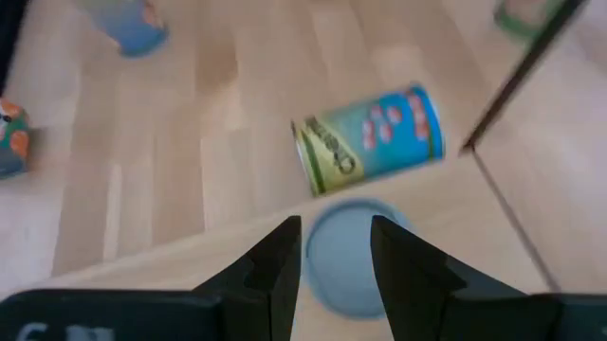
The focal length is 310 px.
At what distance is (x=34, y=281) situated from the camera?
0.265 m

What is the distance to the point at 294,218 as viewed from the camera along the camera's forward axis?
10.4cm

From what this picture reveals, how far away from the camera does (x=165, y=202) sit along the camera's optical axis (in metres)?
0.280

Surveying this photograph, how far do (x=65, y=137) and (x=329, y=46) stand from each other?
0.300 metres

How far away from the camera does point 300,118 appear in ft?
0.976

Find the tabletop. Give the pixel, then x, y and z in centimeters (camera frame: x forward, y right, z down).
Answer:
(238, 124), at (30.4, -6.7, -4.9)

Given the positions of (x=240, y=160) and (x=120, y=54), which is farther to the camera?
(x=120, y=54)

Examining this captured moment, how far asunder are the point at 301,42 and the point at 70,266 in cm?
31.2

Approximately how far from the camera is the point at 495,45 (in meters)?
0.302

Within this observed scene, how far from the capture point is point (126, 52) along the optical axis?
357mm

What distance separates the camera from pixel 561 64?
11.14 inches

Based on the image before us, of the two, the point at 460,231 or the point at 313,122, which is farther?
the point at 313,122

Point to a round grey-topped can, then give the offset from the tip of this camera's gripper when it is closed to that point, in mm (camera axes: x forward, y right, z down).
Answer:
(353,263), offset (60, 16, 31)

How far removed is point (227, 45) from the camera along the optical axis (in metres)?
0.351

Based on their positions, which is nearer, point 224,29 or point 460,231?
point 460,231

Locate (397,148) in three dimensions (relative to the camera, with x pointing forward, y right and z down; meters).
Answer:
(0.209, 0.062, -0.017)

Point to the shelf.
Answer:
(143, 270)

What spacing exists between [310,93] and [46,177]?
0.923ft

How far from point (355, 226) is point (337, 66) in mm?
200

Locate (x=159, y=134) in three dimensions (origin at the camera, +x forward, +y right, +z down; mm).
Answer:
(312, -149, -40)
